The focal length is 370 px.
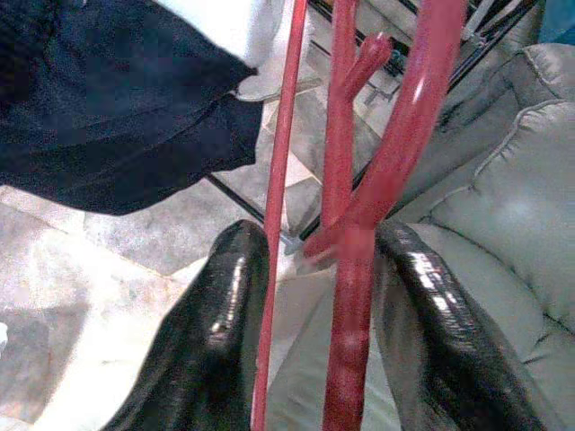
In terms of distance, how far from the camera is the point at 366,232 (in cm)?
9.2

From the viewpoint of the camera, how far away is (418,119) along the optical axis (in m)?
0.074

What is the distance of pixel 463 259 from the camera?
48.0 centimetres

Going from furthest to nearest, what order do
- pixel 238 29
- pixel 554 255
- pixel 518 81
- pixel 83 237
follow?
pixel 83 237 > pixel 518 81 > pixel 554 255 > pixel 238 29

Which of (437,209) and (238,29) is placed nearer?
(238,29)

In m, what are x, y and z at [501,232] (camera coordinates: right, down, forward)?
(0.265, 0.025, 0.449)

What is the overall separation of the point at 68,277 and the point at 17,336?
0.121 m

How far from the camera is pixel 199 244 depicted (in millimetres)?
786

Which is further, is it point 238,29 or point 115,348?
point 115,348

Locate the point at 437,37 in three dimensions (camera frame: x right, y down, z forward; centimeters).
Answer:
(2.9, -3.4, 7.1)

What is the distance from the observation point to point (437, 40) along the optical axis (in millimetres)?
71

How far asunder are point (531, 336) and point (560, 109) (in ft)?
0.997

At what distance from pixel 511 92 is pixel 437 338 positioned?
672mm

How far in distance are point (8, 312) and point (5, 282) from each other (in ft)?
0.182

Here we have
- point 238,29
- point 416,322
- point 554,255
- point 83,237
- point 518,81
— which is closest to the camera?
point 416,322

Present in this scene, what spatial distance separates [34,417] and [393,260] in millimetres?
754

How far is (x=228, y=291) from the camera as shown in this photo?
2.61 inches

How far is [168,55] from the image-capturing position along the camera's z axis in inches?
6.86

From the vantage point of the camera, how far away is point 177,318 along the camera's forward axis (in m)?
0.064

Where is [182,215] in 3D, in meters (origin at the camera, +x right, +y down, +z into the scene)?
(-0.231, 0.010, 0.802)

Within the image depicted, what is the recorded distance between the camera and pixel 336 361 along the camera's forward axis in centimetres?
8.8

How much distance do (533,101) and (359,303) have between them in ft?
1.998

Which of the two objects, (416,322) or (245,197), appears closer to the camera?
(416,322)
